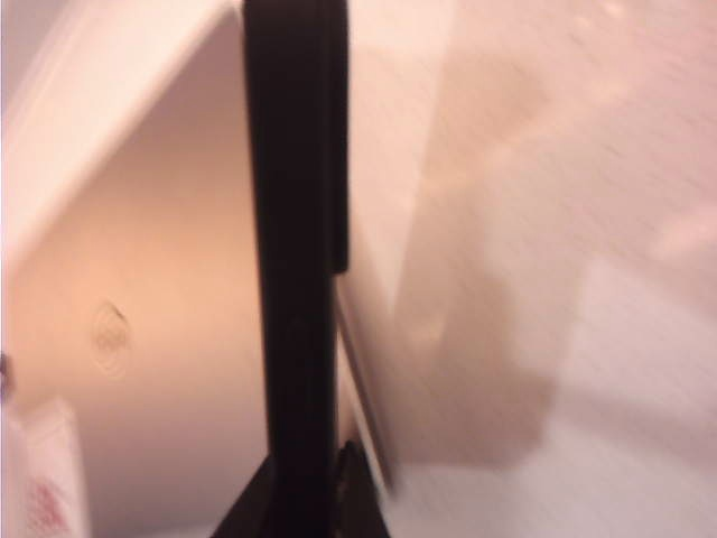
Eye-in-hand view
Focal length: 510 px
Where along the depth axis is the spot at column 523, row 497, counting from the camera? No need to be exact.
approximately 16 centimetres

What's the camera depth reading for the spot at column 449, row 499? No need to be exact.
approximately 17 centimetres

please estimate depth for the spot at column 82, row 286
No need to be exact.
approximately 31 centimetres

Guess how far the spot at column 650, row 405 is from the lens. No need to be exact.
approximately 14 centimetres

